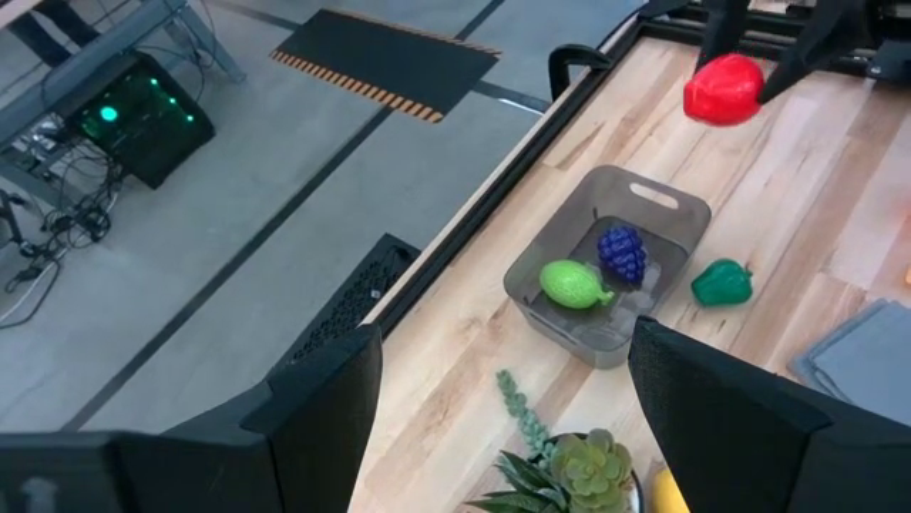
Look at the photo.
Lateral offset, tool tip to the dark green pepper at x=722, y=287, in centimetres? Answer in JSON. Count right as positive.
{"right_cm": 25.0}

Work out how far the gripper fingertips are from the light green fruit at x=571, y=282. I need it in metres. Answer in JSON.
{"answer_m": 0.400}

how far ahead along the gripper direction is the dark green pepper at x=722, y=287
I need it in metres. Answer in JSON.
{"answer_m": 0.325}

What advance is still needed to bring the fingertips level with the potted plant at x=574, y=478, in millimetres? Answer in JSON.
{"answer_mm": 192}

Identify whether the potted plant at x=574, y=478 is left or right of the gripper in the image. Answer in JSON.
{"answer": "right"}

